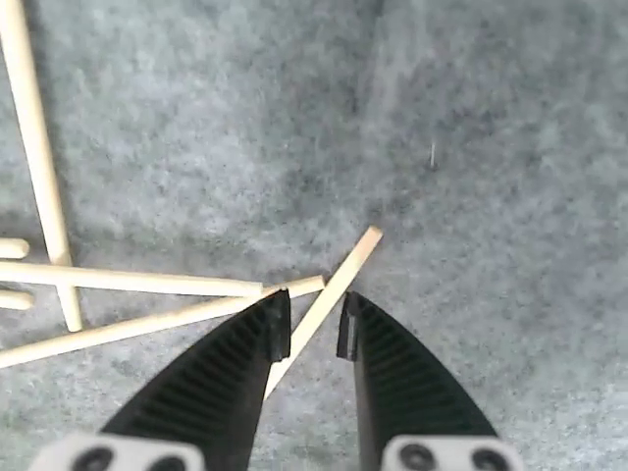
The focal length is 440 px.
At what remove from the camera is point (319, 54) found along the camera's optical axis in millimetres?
115

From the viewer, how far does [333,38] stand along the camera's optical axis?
0.113 m

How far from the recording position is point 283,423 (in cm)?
18.7

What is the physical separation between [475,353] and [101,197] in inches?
5.43

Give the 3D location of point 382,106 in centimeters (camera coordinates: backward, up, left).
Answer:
(-12.1, 3.4, -2.0)

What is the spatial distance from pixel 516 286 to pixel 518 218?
2.5 centimetres

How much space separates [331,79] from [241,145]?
0.031m

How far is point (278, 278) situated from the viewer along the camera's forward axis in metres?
0.151

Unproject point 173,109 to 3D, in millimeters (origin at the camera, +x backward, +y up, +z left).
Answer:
(-124, 34, 38)

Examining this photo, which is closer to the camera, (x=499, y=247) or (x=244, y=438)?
(x=244, y=438)

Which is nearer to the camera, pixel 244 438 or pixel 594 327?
pixel 244 438

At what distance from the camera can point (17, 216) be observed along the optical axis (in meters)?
0.144

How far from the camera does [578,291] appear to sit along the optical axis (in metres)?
0.147

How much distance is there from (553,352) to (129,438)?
14.5cm

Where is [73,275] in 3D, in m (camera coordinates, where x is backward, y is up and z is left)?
(-0.150, -0.015, 0.079)

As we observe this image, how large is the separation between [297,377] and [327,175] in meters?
0.085

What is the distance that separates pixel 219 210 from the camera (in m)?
0.139

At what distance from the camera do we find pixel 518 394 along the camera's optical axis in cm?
17.1

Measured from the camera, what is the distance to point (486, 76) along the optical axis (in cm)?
11.6

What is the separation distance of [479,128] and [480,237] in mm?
35

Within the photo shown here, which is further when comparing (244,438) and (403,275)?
(403,275)
